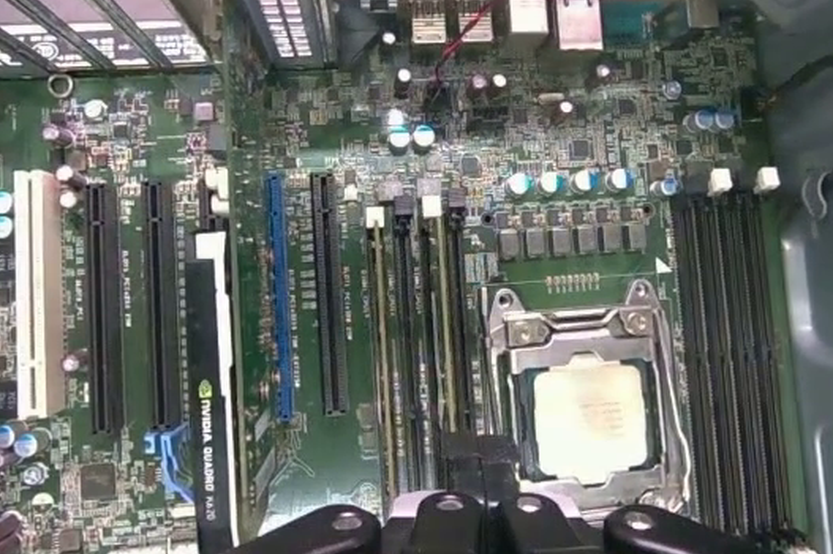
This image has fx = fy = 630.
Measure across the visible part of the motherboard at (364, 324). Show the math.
Real size ≈ 17.0 cm
Edges: (341, 71), (382, 514)
Size in the image = √((382 − 341)² + (514 − 71)²) = 445 px
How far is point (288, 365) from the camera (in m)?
0.234
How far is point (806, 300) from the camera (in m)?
0.255
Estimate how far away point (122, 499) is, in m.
0.224
